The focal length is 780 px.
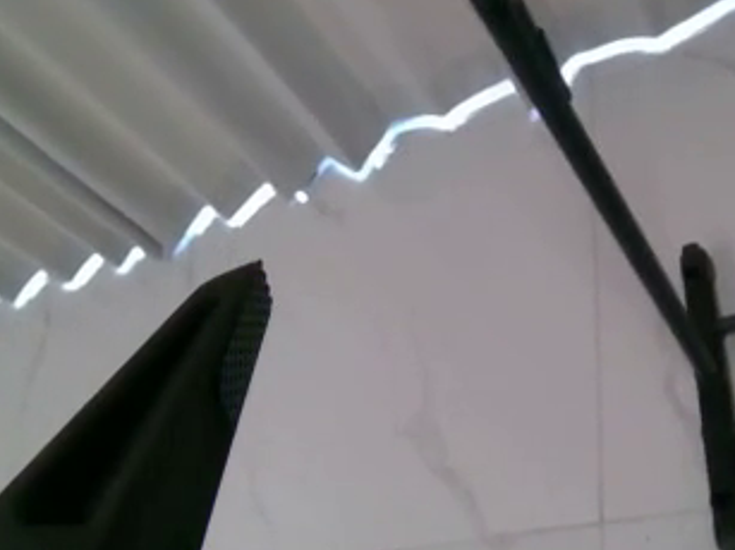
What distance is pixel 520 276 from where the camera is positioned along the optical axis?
1145mm

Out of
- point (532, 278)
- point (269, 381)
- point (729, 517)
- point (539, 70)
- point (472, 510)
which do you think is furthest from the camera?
point (269, 381)

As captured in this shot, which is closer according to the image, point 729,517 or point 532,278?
point 729,517

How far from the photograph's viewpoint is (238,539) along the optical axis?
115.1 cm

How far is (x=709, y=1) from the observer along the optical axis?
121.4 centimetres

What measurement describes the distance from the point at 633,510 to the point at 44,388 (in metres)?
1.31

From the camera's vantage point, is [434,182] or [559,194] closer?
[559,194]

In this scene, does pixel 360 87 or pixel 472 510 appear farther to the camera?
pixel 360 87

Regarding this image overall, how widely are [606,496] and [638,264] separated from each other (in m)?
0.31

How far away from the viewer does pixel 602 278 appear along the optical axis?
3.450ft

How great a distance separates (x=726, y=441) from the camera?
783 millimetres

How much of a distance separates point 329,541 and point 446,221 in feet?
1.81

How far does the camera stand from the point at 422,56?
4.620 ft

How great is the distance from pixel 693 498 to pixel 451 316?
0.48 meters

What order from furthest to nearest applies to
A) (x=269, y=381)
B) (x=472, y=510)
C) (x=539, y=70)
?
(x=269, y=381) → (x=472, y=510) → (x=539, y=70)

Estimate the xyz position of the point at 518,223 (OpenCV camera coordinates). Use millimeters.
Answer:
(239, -81, 1216)

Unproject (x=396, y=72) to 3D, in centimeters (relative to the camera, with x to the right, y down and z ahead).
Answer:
(5.8, -36.9, 145.5)

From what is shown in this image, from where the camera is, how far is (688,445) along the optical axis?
0.83 meters

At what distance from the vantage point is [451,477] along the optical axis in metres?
1.00

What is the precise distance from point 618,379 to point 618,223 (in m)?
0.34

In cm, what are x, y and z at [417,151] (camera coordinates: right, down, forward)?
(9.9, -23.0, 147.9)

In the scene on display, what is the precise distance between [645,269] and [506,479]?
0.37m

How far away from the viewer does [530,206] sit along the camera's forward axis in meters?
1.22
